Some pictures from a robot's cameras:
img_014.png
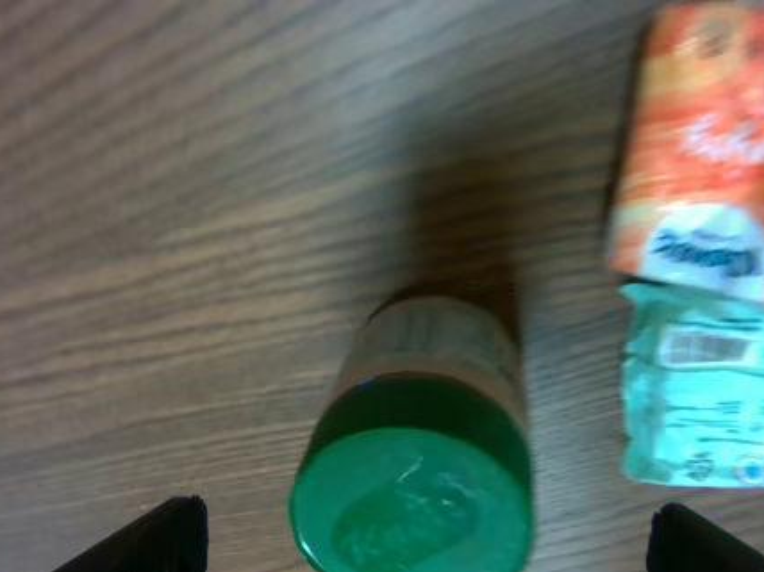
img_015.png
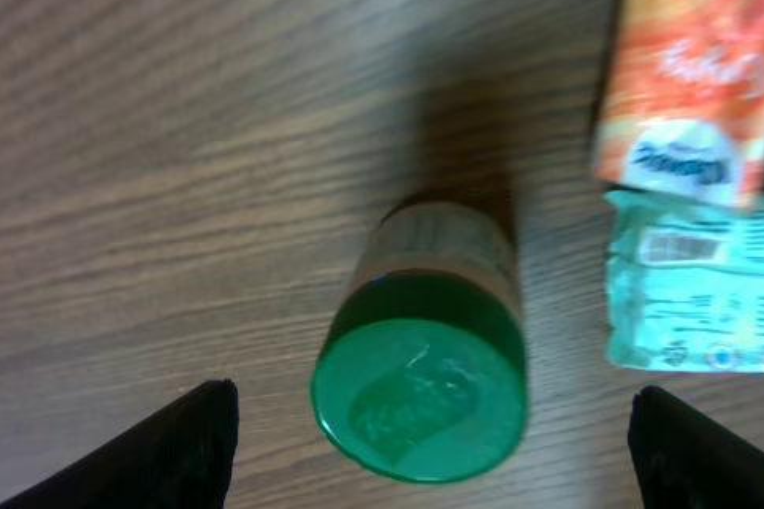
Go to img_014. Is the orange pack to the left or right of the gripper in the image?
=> Right
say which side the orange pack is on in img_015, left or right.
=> Right
